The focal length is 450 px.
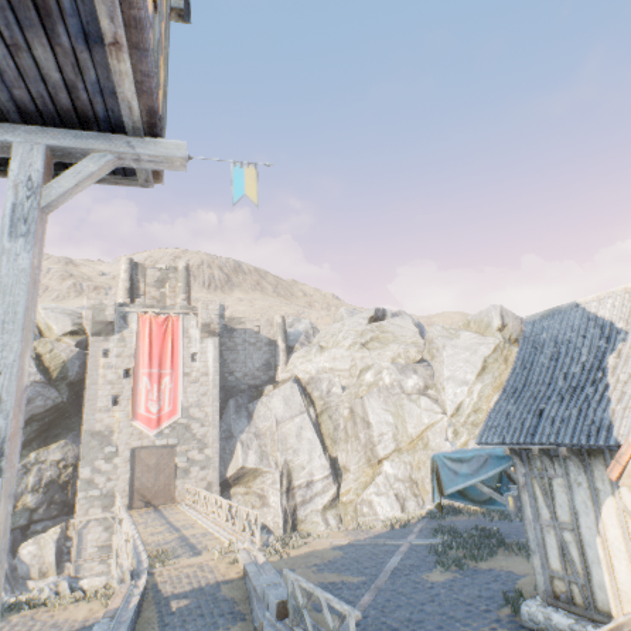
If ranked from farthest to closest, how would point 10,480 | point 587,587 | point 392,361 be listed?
point 392,361 → point 587,587 → point 10,480

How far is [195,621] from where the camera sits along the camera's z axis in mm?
12996

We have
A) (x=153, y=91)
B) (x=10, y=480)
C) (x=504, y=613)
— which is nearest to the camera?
(x=10, y=480)

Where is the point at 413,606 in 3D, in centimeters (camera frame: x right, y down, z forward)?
(230, 662, 1063)

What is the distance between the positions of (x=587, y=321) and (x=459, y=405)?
22.5m

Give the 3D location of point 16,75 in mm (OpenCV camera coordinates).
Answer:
(-2385, -1938, 3726)

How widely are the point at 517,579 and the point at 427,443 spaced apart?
19616 millimetres

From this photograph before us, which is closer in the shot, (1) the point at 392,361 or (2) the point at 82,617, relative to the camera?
(2) the point at 82,617

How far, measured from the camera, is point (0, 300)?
3.85 meters

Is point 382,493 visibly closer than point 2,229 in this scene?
No

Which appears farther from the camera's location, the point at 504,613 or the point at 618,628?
the point at 504,613

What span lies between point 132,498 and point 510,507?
95.4 feet

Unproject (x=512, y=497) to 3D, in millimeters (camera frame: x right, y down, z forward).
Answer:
(4405, 3999, 9961)

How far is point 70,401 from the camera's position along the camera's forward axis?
3442 cm

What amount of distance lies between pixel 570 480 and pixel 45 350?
35798mm

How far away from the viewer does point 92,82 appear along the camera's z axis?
382cm

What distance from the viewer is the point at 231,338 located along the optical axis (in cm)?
4072

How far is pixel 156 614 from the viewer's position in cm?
1345

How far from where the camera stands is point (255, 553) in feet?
55.4

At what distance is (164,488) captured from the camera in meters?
33.4

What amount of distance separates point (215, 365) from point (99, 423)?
8.64m

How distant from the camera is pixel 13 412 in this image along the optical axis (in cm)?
369

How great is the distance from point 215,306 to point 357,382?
13.2 m
